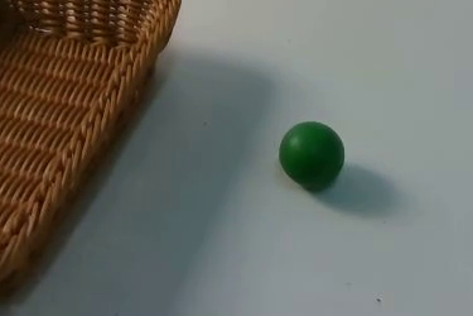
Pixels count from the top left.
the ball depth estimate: 486 millimeters
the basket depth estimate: 515 millimeters
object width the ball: 43 millimeters
